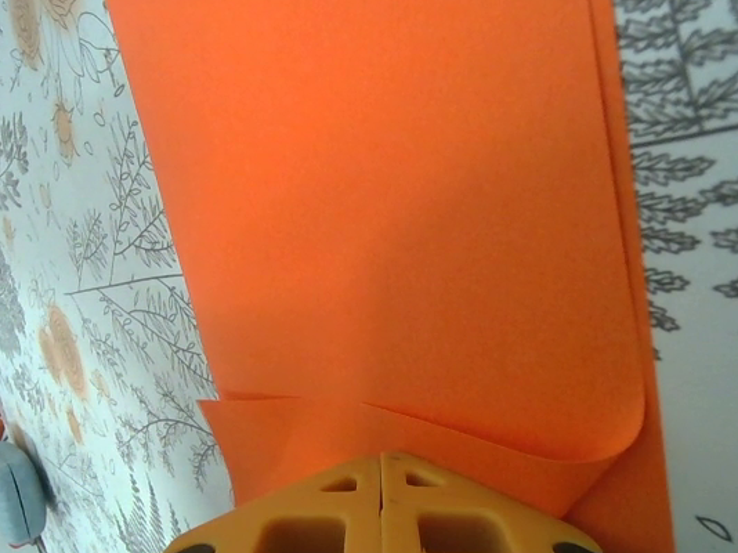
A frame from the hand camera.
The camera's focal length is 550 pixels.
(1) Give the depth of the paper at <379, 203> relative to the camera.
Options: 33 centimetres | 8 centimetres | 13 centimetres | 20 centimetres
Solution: 8 centimetres
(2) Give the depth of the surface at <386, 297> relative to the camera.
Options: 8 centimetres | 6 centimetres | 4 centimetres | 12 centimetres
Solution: 8 centimetres
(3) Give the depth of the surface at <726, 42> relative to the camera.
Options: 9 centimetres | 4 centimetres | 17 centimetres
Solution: 4 centimetres
